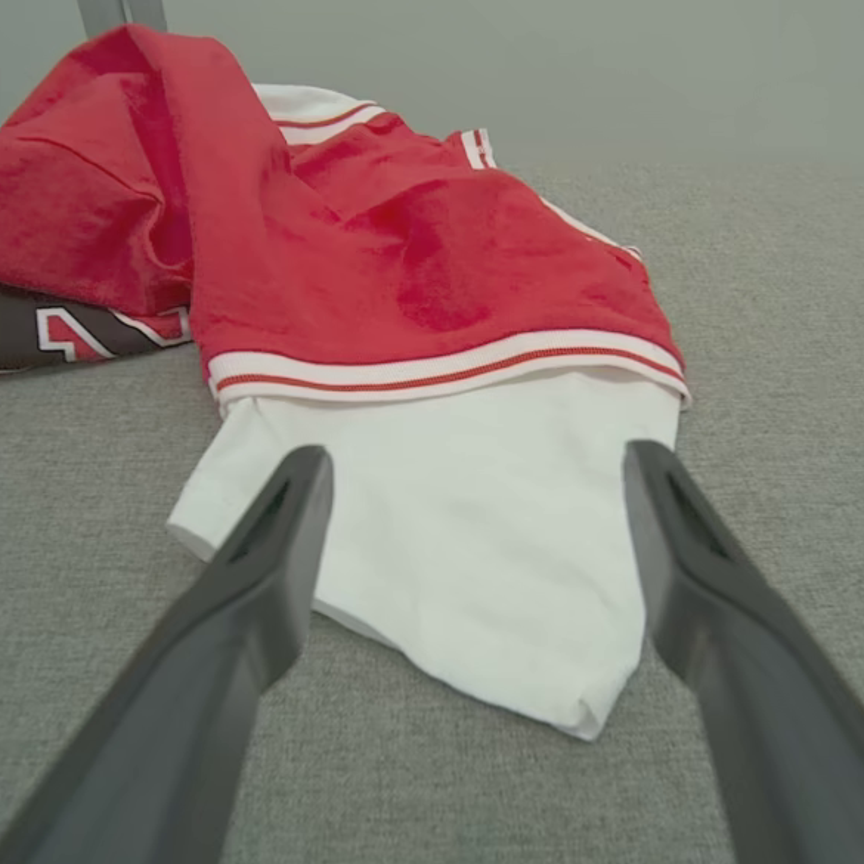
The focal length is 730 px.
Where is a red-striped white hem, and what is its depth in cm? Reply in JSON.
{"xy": [559, 349], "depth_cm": 24.2}
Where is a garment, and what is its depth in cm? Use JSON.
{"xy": [427, 327], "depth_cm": 26.2}
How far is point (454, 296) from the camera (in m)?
0.264
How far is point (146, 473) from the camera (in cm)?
21.9
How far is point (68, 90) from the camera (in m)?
0.289
